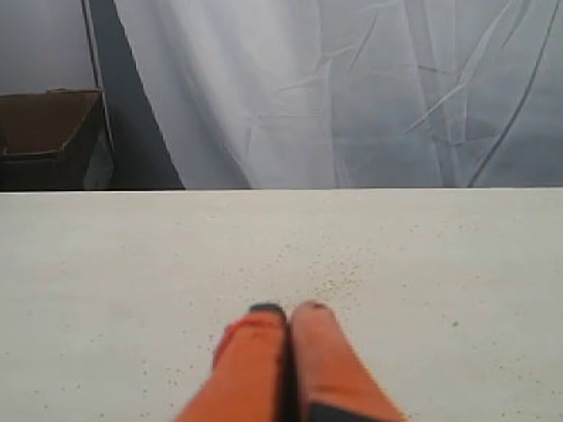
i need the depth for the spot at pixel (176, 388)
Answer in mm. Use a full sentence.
The camera sees the spot at pixel (176, 388) at a depth of 464 mm.
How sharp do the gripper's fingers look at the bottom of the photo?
Blurry and out of focus
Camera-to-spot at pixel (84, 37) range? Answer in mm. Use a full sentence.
The spot at pixel (84, 37) sits 1153 mm from the camera.
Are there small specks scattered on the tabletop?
Yes, there are small specks scattered on the tabletop.
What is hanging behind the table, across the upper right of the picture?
A pale, creased sheet or curtain
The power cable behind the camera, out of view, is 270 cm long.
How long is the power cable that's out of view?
The power cable is 270 cm long.
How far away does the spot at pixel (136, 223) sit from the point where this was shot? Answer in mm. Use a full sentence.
The spot at pixel (136, 223) has a depth from the camera of 695 mm.
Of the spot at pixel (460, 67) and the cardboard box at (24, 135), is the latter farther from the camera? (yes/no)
yes
